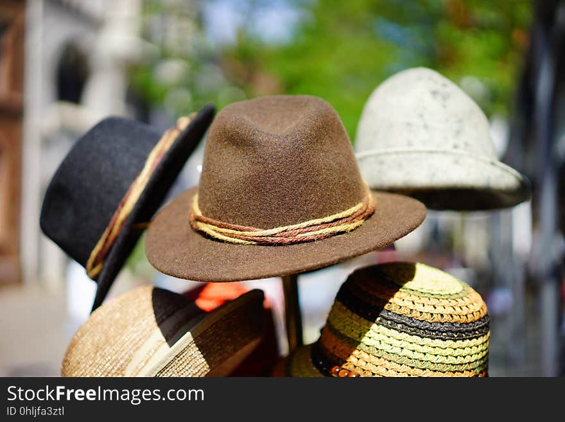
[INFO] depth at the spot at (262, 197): 76 cm
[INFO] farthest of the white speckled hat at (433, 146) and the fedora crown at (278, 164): the white speckled hat
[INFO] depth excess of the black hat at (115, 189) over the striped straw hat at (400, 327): 14 cm
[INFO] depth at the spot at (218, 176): 79 cm
